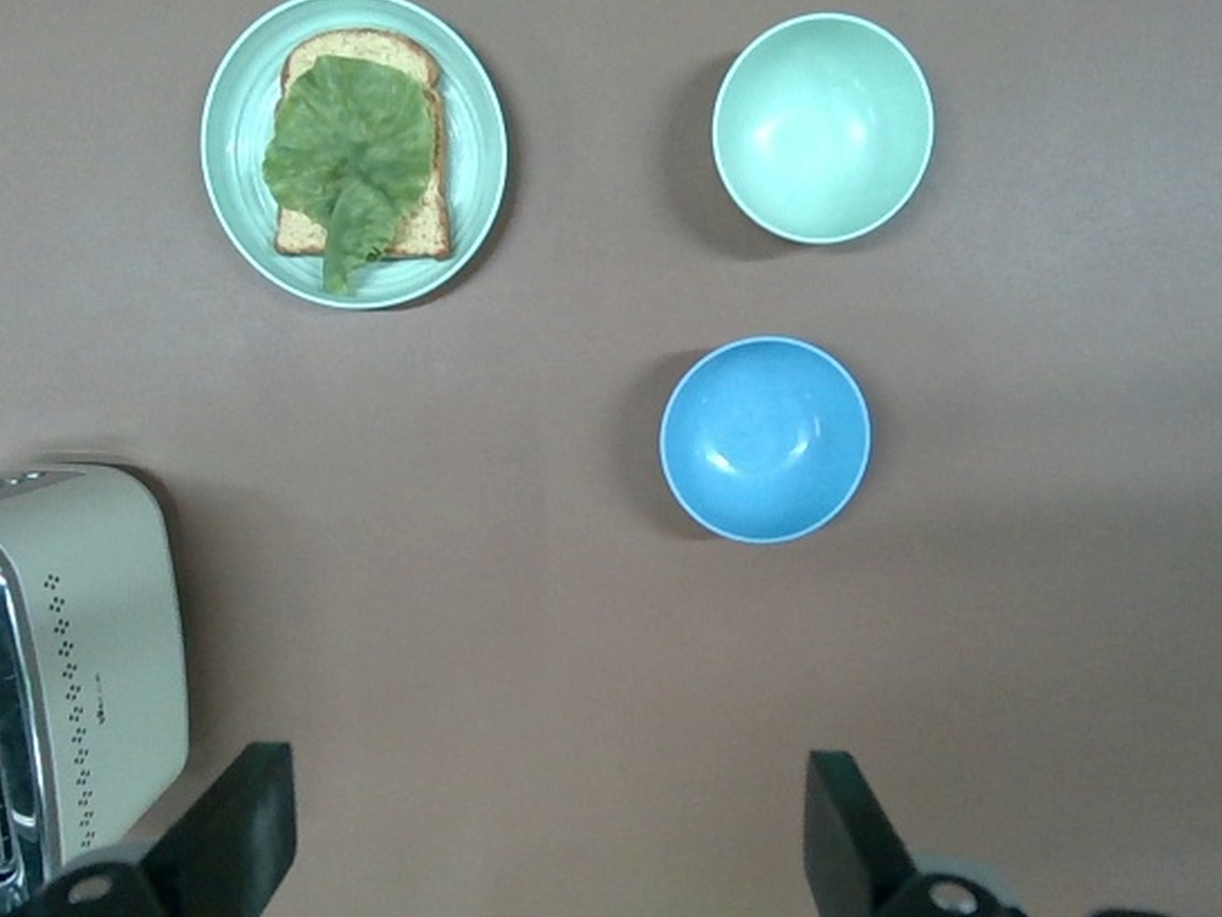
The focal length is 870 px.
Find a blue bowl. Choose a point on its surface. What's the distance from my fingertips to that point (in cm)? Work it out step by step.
Where the fingertips would meet: pixel (551, 797), depth ≈ 16.4 cm
Blue bowl: pixel (765, 436), depth ≈ 60.1 cm
Ahead = object depth - fingertip depth = 60.1 - 16.4 = 43.7 cm
Right of the fingertips ≈ 12.1 cm
Down from the fingertips ≈ -8.5 cm
Total distance = √(ahead² + right² + down²) = √(43.7² + 12.1² + (-8.5)²) = 46.1 cm
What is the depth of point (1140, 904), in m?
0.673
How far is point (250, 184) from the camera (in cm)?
57.2
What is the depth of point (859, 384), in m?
0.610
